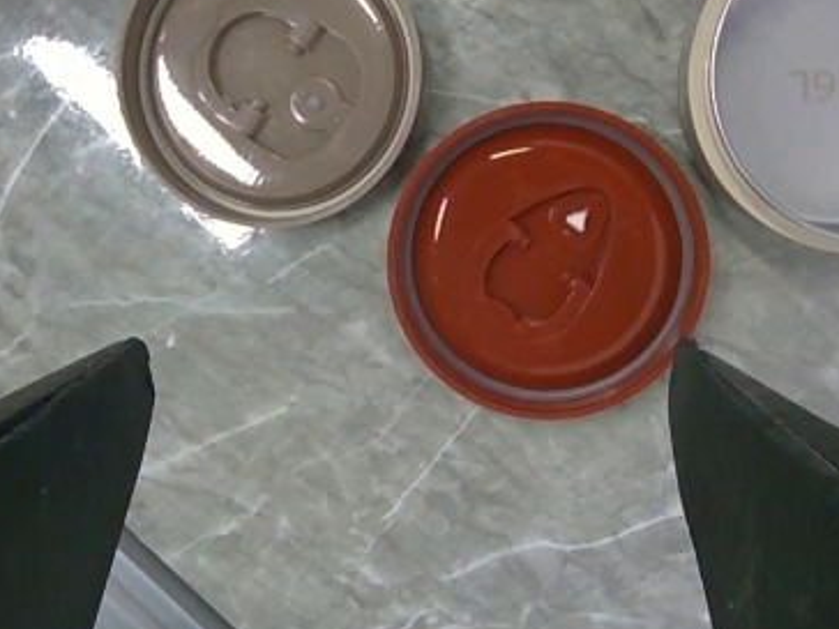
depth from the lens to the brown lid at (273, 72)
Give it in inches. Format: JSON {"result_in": 13.8}
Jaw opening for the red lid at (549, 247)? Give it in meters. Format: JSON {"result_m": 0.117}
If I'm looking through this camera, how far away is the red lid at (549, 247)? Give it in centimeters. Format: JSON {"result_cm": 34.4}
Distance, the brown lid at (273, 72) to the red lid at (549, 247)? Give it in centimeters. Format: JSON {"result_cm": 12.6}
